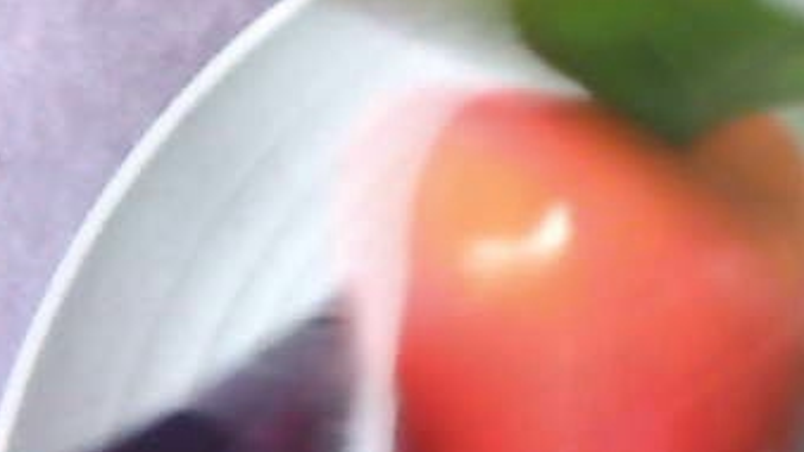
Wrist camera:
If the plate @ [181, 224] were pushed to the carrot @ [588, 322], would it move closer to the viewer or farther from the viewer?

closer

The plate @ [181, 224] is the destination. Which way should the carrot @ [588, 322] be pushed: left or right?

left

